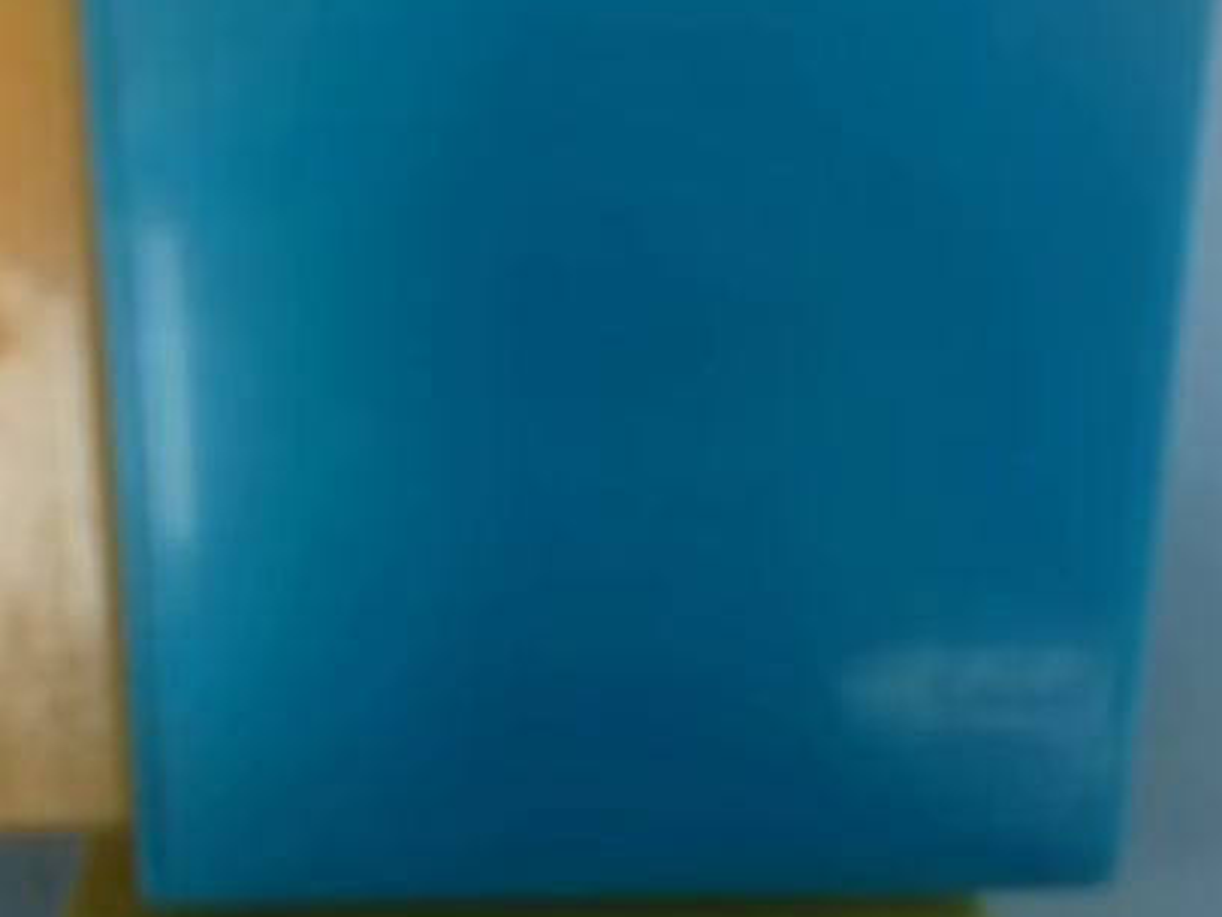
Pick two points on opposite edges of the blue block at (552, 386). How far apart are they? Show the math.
Physical size ≈ 4.5 cm
Edge pixels: (113, 386), (1166, 386)
Size in pixels = 1166 - 113 = 1053 px
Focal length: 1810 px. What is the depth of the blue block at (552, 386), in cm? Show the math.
Depth = focal length · physical size / size in pixels = 1810 · 4.5 / 1053 = 7.7 cm
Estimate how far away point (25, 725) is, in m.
0.089
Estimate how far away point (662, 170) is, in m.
0.076
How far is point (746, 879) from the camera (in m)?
0.084
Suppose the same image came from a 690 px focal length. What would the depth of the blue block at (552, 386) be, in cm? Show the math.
Depth = focal length · physical size / size in pixels = 690 · 4.5 / 1053 = 2.9 cm
